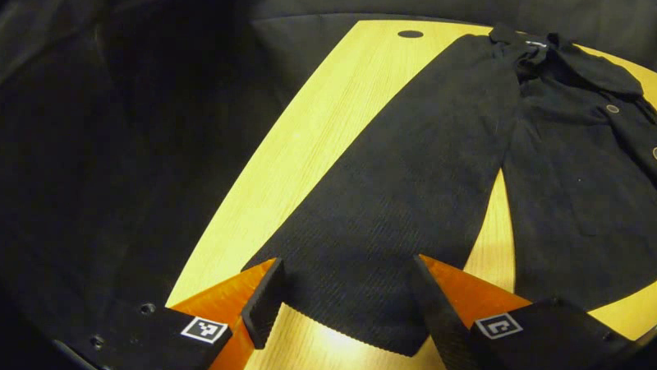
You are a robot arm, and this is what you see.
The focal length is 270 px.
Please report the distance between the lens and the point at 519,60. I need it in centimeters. Roughly 22.3 cm
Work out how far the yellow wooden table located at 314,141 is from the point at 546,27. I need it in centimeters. Roughly 83.9 cm
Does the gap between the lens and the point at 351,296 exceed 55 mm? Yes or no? Yes
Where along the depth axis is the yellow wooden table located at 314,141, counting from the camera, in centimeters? Roughly 22.5 cm
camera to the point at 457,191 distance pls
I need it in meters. Roughly 0.166 m
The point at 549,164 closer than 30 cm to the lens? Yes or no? Yes
